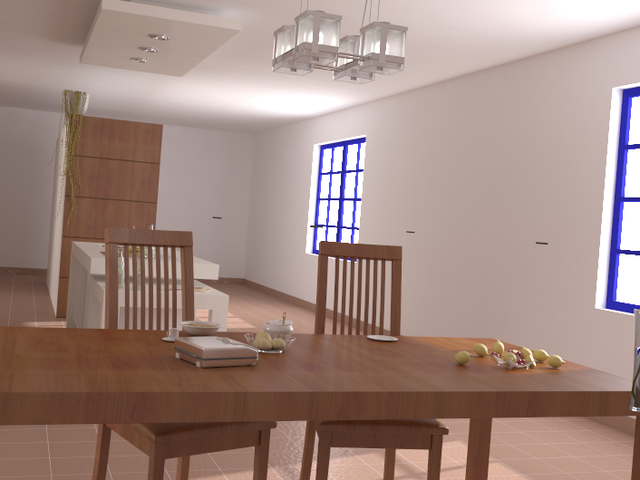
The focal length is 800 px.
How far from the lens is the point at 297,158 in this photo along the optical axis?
11.1 metres

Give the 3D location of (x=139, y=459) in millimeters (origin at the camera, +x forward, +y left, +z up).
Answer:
(3635, 816, -991)

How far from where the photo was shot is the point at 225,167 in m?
13.2

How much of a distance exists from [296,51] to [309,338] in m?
0.99

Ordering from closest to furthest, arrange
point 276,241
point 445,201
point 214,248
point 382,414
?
1. point 382,414
2. point 445,201
3. point 276,241
4. point 214,248

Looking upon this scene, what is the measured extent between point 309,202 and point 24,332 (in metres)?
8.24

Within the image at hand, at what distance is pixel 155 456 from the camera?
2350 mm

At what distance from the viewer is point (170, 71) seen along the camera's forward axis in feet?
23.1

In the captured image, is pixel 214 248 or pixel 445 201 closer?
pixel 445 201

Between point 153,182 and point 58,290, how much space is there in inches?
55.6

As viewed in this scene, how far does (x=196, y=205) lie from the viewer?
13.1 metres

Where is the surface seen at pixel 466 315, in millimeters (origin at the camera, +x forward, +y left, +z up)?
(6709, -1219, -630)

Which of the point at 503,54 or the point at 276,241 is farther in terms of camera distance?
the point at 276,241

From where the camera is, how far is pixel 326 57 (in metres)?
2.18

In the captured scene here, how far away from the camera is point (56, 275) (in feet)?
27.5

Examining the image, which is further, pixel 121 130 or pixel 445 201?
pixel 121 130

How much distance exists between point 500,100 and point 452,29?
1187 mm

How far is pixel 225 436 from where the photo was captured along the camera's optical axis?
2.51 metres

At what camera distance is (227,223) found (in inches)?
521

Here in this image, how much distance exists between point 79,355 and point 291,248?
905 centimetres

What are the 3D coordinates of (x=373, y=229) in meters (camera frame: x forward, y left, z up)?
(8.60, -0.57, 0.11)

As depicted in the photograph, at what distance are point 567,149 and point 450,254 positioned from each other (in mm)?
1725

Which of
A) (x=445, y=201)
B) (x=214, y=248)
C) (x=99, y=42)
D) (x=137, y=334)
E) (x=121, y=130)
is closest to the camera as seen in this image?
(x=137, y=334)
